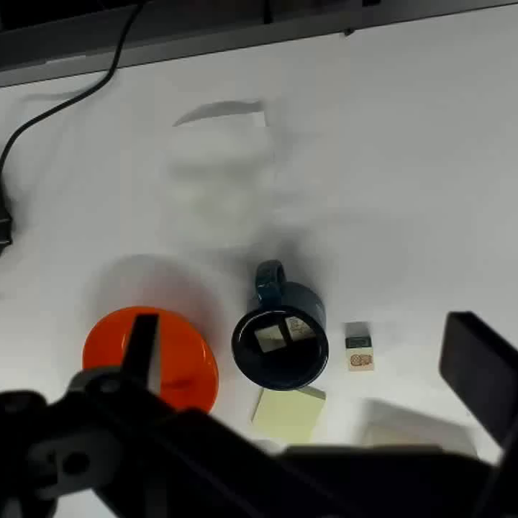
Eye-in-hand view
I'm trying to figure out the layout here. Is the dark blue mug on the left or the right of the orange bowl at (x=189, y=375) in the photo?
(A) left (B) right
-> B
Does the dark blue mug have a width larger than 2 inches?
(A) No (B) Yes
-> B
